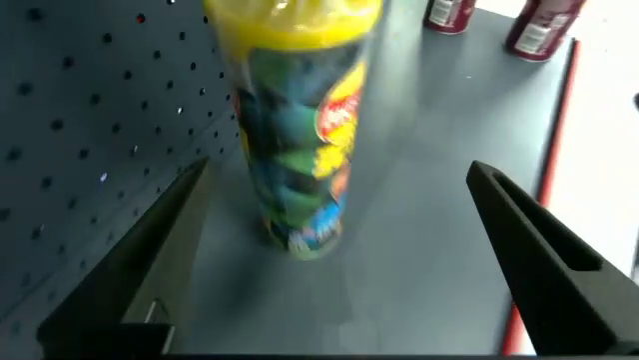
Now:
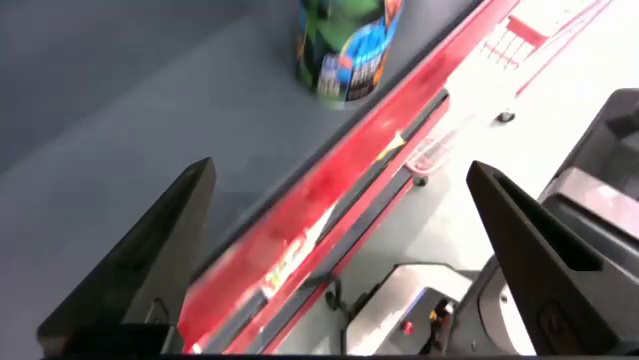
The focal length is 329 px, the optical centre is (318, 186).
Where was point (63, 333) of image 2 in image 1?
on the gripper
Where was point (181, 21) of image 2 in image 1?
[270, 302]
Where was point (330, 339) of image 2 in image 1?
out of view
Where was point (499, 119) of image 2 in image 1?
hidden
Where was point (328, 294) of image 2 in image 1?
out of view
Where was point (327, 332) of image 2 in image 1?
out of view
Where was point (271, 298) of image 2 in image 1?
out of view
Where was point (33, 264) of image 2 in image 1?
out of view
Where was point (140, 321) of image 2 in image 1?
on the gripper
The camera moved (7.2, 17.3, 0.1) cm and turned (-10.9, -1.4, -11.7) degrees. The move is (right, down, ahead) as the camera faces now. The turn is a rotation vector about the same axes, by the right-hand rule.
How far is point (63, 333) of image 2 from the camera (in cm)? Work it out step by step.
Match in image 1: it moves with the camera, so can't triangulate
Depth by eye ≈ 6.3 cm
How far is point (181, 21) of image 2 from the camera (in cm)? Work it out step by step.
Match in image 1: (270, 302)
Lens distortion: small
With the camera's turn undone = (270, 302) rotated by (10.9, 1.4, 11.7) degrees = (265, 225)
Parallax in y = 225 − 21 = 204 px
Pixels from centre = 225 − 186 = 39 px
Depth = (focal length × move down − pixels from centre × move ahead) ÷ parallax = (329 × 17.3 − 39 × 0.1) ÷ 204 = (5691.7 − 3.9) ÷ 204 = 5687.8 ÷ 204 = 27.9 cm
